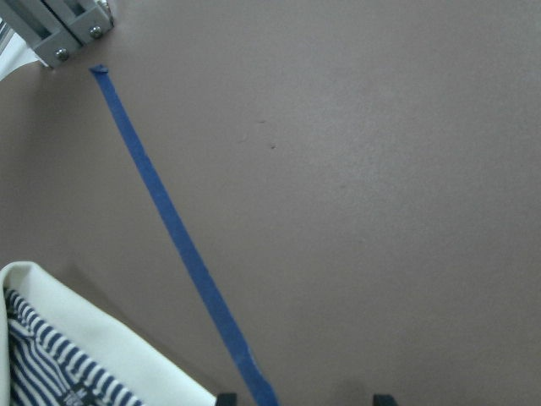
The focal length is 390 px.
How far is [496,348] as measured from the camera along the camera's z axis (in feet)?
0.515

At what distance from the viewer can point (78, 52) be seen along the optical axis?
329 mm

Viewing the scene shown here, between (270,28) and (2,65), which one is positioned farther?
(2,65)

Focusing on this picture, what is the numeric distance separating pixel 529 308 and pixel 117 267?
20.5 cm

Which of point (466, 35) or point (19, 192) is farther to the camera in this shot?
point (19, 192)

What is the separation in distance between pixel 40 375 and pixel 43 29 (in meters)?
0.261

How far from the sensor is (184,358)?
0.191 metres

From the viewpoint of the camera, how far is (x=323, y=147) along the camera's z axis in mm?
222

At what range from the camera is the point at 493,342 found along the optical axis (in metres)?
0.159

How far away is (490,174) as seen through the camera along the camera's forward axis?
0.189 metres

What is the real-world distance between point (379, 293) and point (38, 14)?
1.026ft

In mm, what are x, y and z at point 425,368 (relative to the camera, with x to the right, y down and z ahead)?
(64, 69, 161)

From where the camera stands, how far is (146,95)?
28.3 cm

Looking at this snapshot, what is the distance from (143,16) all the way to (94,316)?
0.821 feet

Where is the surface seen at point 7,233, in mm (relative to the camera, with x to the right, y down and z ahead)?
(-178, 22, 263)

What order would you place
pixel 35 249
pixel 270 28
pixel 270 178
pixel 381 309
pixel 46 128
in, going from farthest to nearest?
1. pixel 46 128
2. pixel 270 28
3. pixel 35 249
4. pixel 270 178
5. pixel 381 309

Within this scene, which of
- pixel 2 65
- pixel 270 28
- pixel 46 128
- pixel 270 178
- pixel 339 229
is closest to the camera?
pixel 339 229

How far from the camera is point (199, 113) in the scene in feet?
0.855

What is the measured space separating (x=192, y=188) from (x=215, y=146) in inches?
1.21

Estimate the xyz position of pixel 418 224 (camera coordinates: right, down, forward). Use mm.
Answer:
(71, 11, 188)

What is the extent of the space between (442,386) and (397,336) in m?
0.025

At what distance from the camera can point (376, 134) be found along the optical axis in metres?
0.216

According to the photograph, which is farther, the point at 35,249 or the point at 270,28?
the point at 270,28
